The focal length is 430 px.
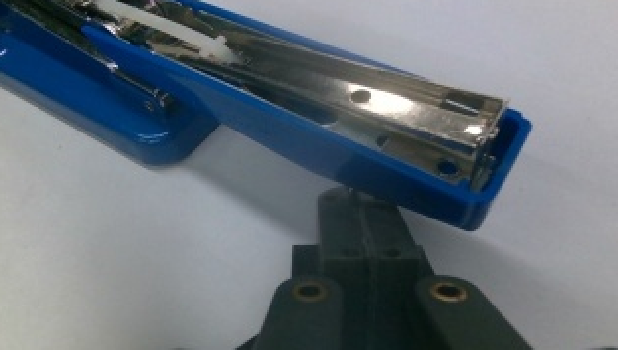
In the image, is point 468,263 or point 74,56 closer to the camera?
point 468,263

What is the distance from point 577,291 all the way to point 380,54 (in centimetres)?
9.7

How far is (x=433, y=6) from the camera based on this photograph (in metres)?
0.169

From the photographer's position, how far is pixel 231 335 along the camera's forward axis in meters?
0.101

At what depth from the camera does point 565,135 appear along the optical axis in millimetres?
132

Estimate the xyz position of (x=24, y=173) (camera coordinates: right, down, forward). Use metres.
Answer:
(-0.086, 0.000, 0.130)

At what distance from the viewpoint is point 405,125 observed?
0.287 feet

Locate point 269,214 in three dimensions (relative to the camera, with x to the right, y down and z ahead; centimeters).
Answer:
(-1.1, 1.1, 12.0)

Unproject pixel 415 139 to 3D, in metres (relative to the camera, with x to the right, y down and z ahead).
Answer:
(0.021, -0.007, 0.087)

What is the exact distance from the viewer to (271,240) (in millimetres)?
115

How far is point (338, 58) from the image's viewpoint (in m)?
0.101

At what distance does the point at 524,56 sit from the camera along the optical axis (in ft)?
0.497

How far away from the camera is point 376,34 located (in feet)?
0.527

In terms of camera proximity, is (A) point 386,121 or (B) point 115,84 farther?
(B) point 115,84

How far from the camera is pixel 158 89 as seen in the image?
12.2 cm

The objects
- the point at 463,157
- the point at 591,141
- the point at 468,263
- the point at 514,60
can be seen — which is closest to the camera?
the point at 463,157

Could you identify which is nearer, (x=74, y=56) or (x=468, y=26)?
(x=74, y=56)

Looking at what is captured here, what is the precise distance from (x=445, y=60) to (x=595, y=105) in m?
0.050

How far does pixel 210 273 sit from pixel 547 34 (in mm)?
144

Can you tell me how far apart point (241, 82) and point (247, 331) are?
6.0 centimetres

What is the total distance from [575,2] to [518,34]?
3.2 cm

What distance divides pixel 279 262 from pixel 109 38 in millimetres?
75

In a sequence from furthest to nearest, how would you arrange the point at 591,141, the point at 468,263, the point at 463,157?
the point at 591,141 → the point at 468,263 → the point at 463,157
